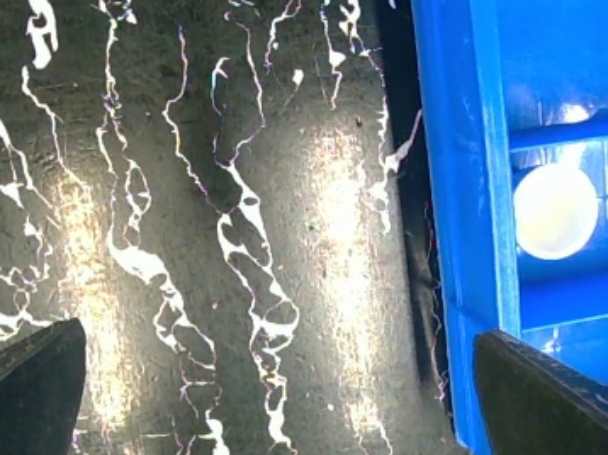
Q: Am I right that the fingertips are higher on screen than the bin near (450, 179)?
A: no
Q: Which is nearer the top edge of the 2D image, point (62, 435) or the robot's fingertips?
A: the robot's fingertips
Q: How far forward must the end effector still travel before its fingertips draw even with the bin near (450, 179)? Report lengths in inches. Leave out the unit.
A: 5.4
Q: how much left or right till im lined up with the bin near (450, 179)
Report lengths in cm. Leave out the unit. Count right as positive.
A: +7.3
